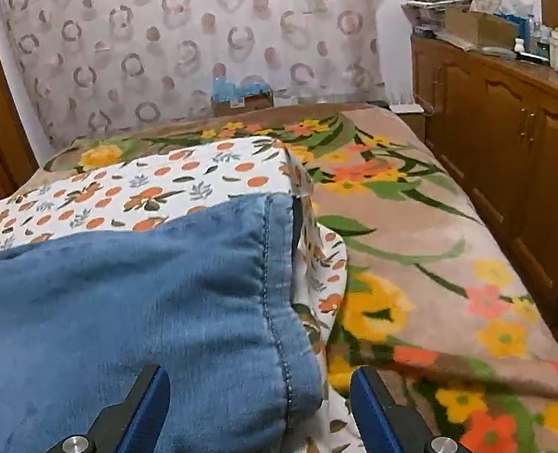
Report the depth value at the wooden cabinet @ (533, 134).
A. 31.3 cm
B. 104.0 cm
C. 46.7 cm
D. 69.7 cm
B
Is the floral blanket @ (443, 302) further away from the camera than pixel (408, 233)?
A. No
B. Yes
A
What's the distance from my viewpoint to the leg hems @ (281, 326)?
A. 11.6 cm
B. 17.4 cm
B
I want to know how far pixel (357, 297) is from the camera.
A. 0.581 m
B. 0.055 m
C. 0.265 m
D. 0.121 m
A
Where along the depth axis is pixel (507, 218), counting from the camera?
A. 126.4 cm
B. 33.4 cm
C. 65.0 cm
A
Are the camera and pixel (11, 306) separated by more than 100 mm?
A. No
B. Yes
B
